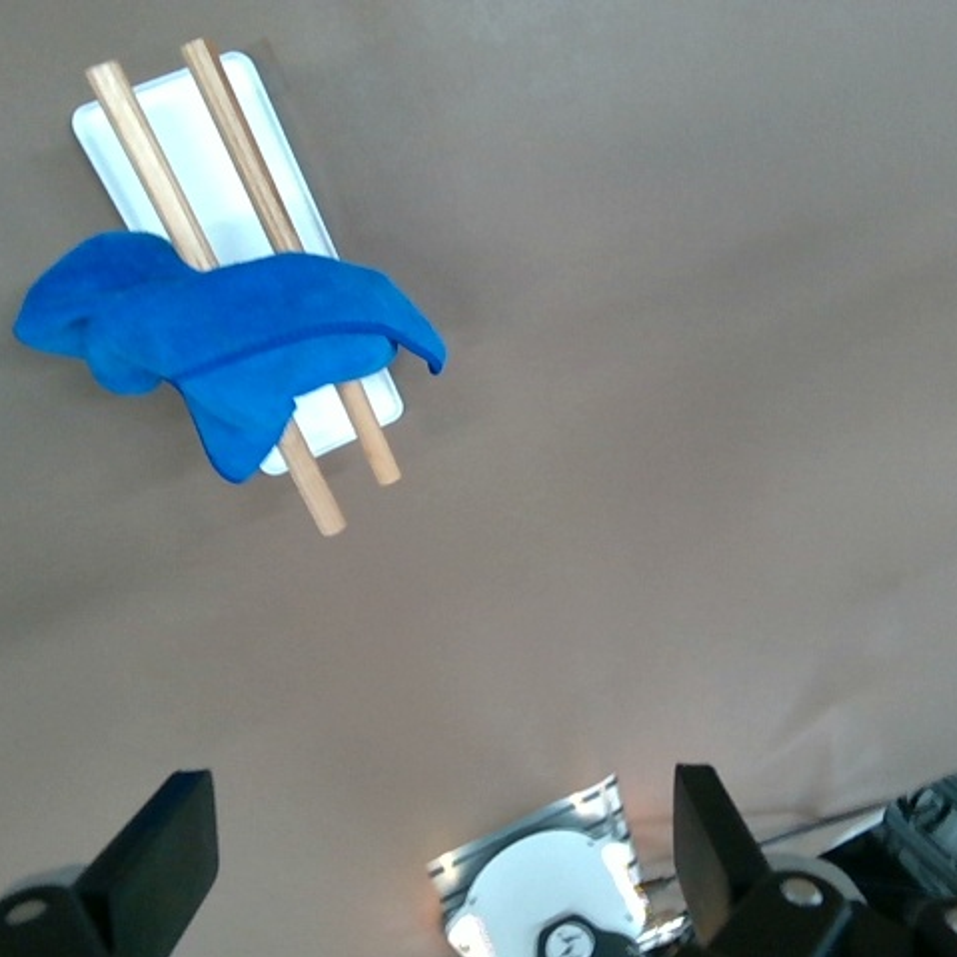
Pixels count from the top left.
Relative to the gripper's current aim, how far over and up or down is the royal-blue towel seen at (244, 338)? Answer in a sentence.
Getting the TCP in line with the royal-blue towel seen at (244, 338) takes 10.3 cm to the left and 11.3 cm up.
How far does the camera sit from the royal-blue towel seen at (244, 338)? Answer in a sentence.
The royal-blue towel seen at (244, 338) lies at roughly 34.4 cm from the camera.
